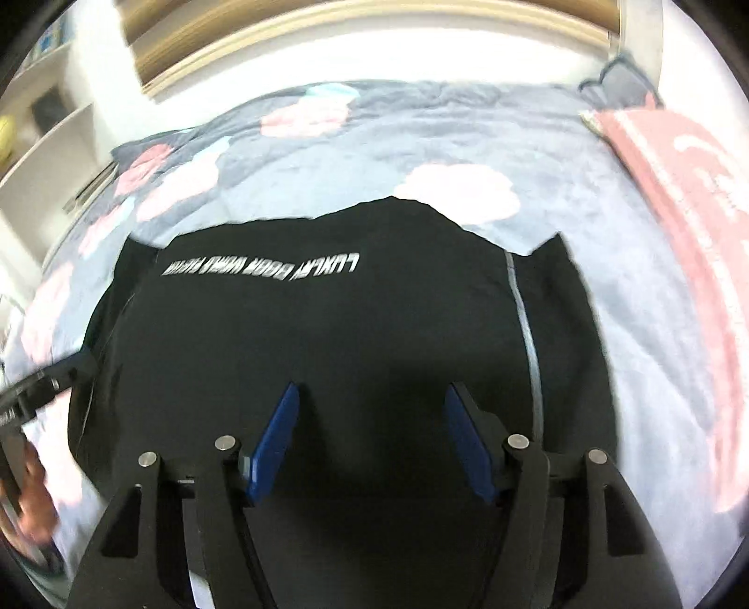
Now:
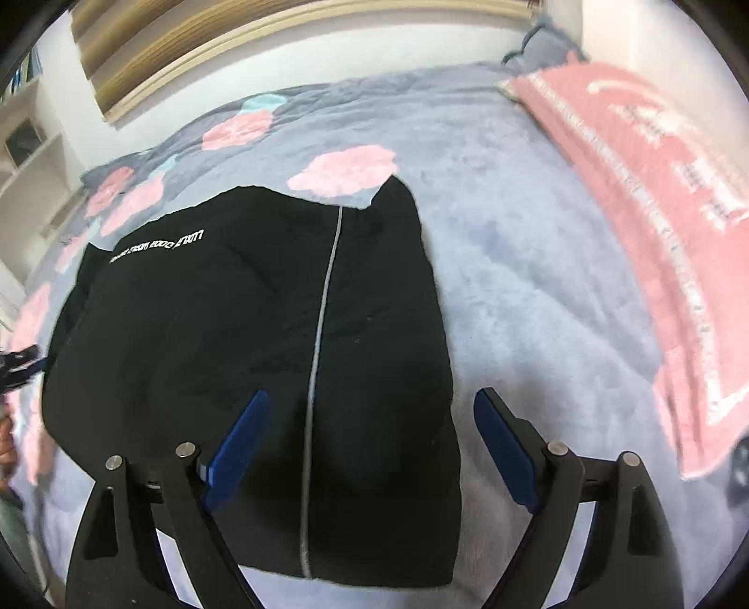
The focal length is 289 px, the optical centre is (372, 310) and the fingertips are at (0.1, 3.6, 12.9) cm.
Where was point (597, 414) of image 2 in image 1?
[679, 464]
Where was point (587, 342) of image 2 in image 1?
[678, 404]
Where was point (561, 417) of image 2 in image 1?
[659, 468]
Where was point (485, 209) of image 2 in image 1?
[604, 265]
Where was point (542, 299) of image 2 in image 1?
[653, 366]
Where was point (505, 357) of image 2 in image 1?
[630, 417]
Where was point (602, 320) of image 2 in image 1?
[686, 384]
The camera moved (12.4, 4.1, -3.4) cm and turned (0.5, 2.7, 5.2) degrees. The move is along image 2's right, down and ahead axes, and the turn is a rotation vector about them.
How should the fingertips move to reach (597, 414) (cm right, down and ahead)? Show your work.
In image 1: (679, 464)
Lens distortion: too large to triangulate
Depth: about 16.4 cm
Right of the camera: about 17.7 cm
Down from the camera: about 8.1 cm
From the fingertips = (right, down, depth) - fingertips = (17.7, 8.1, 16.4) - (0.1, 3.6, 12.9) = (17.6, 4.5, 3.5) cm
Between the fingers? no
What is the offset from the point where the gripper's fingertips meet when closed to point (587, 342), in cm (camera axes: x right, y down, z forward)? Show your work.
In image 1: (678, 404)
Lens distortion: too large to triangulate
Depth: about 19.7 cm
Right of the camera: about 18.6 cm
Down from the camera: about 2.7 cm
From the fingertips = (right, down, depth) - fingertips = (18.6, 2.7, 19.7) - (0.1, 3.6, 12.9) = (18.5, -0.9, 6.8) cm
Between the fingers? no
